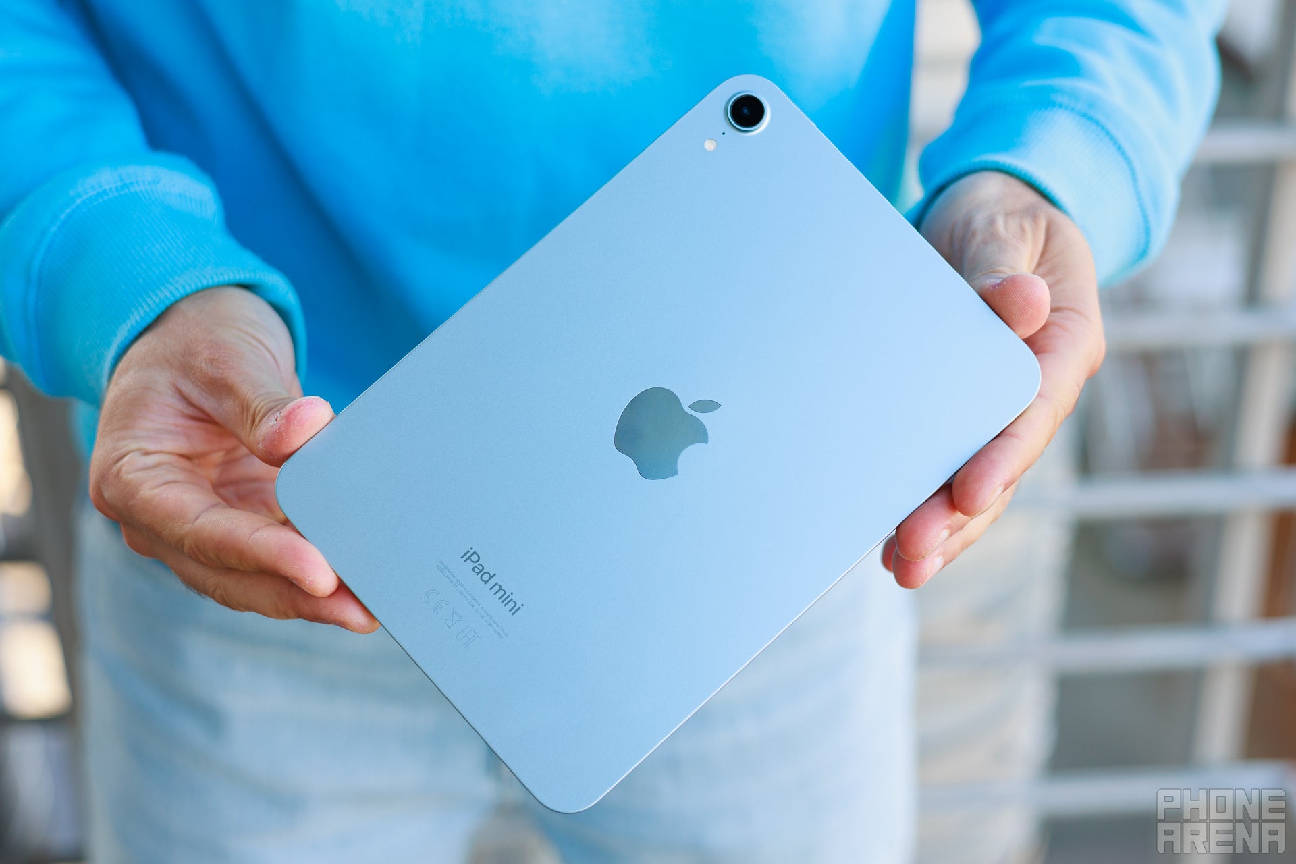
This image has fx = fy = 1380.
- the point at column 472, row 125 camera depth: 45 cm
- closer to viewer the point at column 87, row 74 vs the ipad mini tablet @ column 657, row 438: the ipad mini tablet @ column 657, row 438
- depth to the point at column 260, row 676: 48 cm
